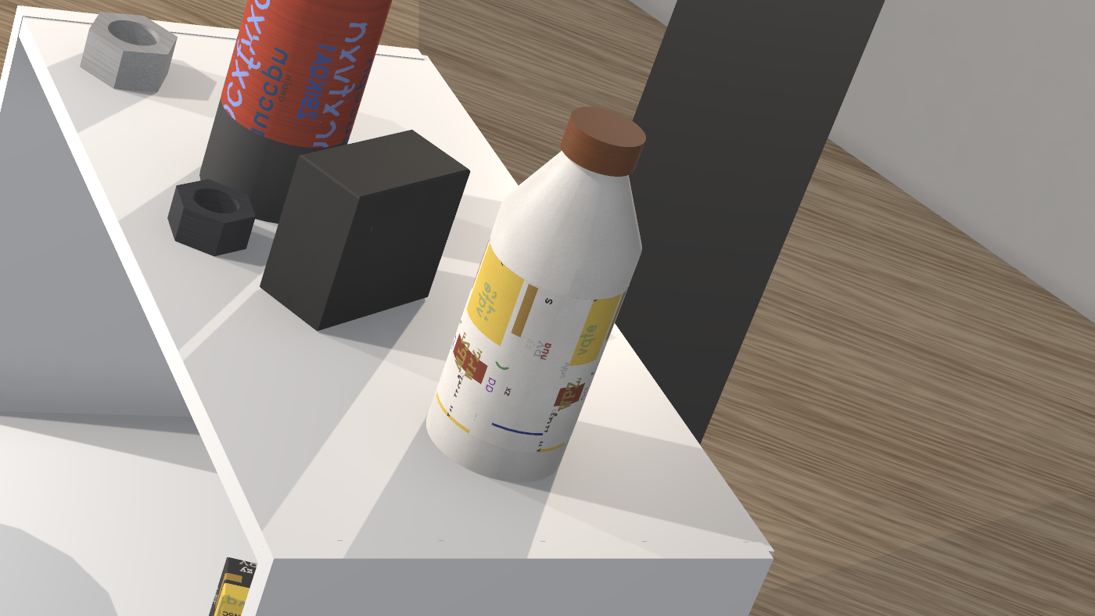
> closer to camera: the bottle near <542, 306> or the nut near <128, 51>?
the bottle
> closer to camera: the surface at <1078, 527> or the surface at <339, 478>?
the surface at <339, 478>
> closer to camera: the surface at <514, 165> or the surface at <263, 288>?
the surface at <263, 288>
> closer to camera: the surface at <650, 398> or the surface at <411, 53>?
the surface at <650, 398>
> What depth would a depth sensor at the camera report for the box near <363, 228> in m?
approximately 1.020 metres
